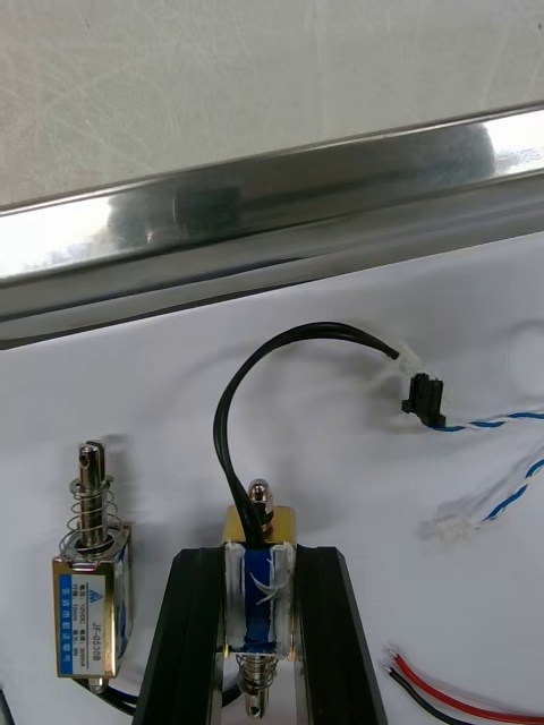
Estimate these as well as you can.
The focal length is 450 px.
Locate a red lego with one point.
No red lego in this image
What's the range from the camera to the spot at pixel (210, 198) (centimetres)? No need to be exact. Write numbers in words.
Seven centimetres
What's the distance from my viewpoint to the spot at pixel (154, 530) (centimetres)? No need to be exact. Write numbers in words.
Eleven centimetres
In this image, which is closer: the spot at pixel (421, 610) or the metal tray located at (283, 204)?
The metal tray located at (283, 204)
